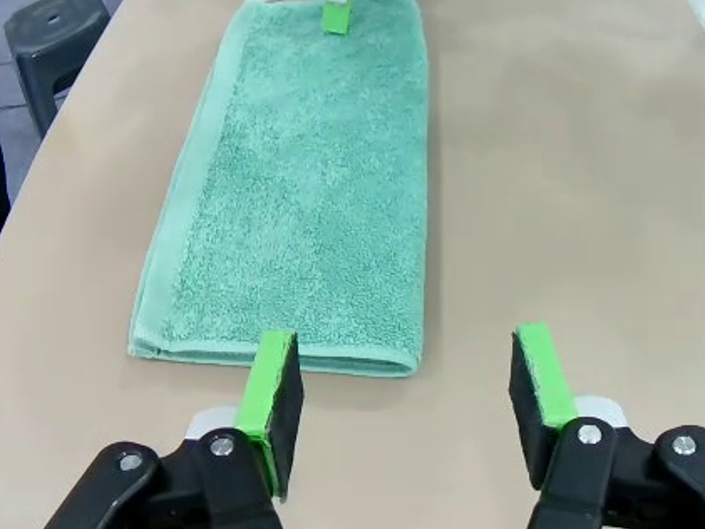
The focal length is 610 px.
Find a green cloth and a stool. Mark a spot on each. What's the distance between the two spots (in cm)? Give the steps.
Green cloth: at (293, 218), depth ≈ 39.0 cm
Stool: at (51, 34), depth ≈ 126.2 cm
Gap in the image plane ≈ 88.0 cm
Depth gap = 126.2 - 39.0 = 87.2 cm
Straight-line distance = √(gap in the image plane² + depth gap²) = √(88.0² + 87.2²) = 123.9 cm
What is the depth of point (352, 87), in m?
0.468
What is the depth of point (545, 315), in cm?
35.5
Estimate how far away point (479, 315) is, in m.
0.354
